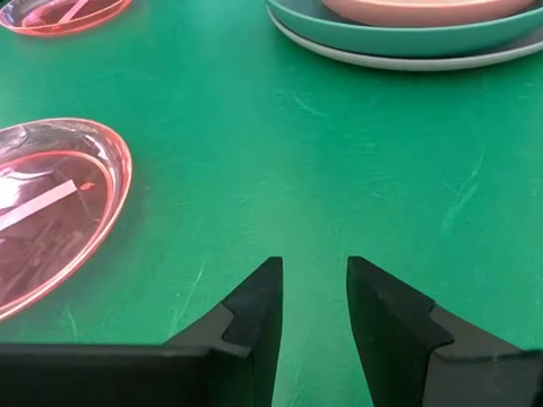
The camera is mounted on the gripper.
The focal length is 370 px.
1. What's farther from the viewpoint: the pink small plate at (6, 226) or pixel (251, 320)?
The pink small plate at (6, 226) is farther.
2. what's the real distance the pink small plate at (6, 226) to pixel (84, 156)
Best guess: 5.9 cm.
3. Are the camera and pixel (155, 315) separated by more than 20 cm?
no
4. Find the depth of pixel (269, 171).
Its depth is about 20.9 cm.
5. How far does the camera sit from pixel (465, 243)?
Its depth is about 16.2 cm.
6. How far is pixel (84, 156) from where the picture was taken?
Estimated at 23.2 cm.
